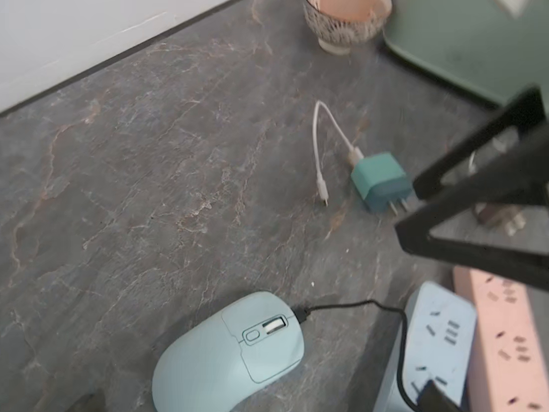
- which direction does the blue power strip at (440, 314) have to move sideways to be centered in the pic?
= left
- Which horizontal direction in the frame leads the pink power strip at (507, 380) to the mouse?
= left
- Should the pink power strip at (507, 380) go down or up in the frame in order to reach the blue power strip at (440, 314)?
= up
